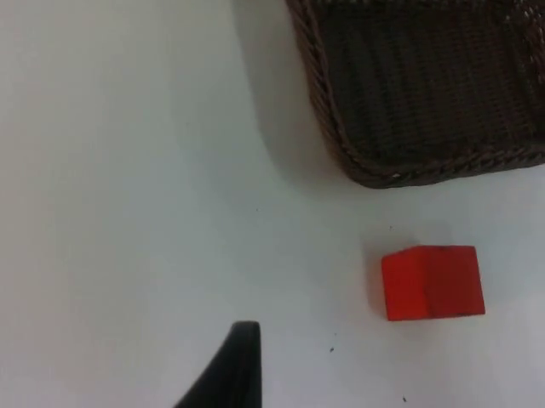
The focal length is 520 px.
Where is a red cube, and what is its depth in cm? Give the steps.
Pixel: (433, 283)
Opposite edges: (383, 286), (480, 277)
Apparent span = sqrt((480 - 383)^2 + (286 - 277)^2) = 97 px
Physical span: about 6.7 cm
Distance from the camera = focal length * physical span / apparent span = 520 * 6.7 / 97 = 35.9 cm
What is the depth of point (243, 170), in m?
0.38
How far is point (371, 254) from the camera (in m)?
0.40
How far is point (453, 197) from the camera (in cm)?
43.6
